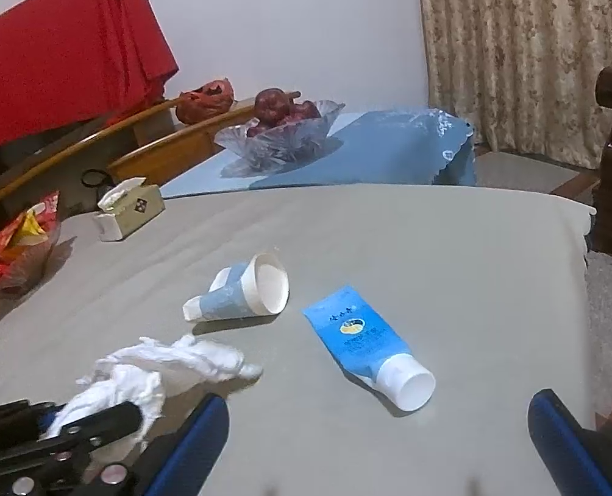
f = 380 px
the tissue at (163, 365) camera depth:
21.4 cm.
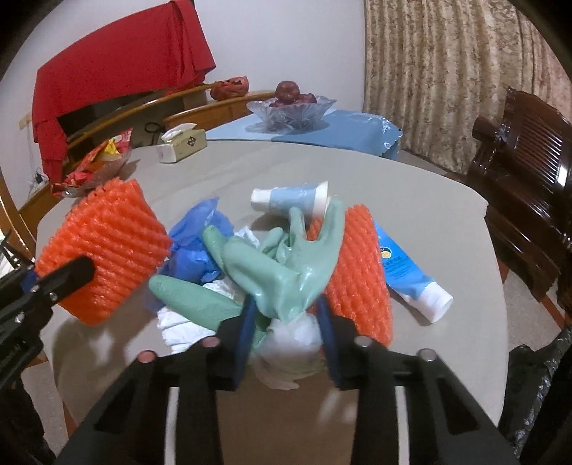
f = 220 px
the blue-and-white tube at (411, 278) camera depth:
17.2 cm.
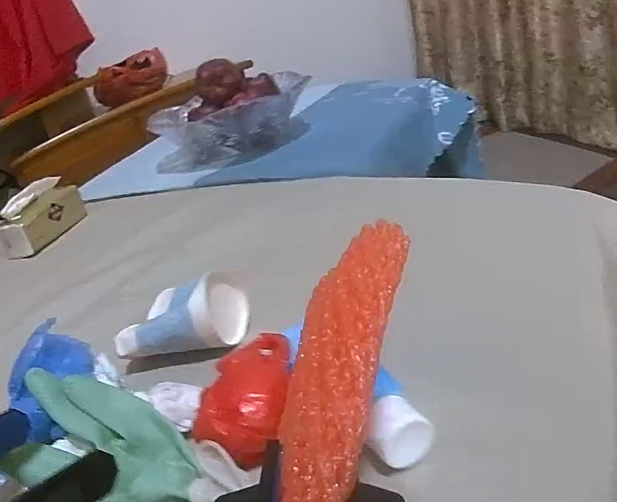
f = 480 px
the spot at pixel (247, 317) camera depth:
31.8 cm.
